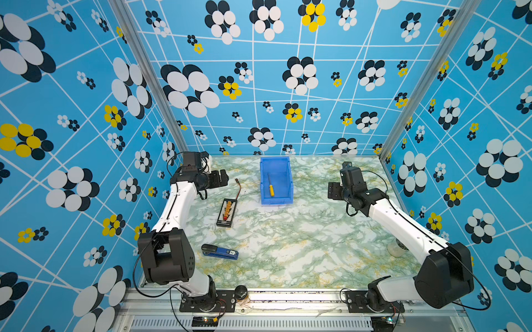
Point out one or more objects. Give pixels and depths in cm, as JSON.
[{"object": "brown bent hex key", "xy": [236, 179], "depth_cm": 111.5}]
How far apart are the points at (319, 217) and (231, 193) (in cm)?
45.6
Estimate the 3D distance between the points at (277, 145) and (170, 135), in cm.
59.1
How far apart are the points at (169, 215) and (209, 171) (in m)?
0.303
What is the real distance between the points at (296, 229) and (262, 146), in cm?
53.9
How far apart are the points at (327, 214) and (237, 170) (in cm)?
53.8
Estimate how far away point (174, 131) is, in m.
1.090
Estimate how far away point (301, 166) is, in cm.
117.9
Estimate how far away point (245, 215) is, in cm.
98.0
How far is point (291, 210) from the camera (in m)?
0.998
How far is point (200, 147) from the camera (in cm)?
121.8
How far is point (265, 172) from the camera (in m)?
1.140
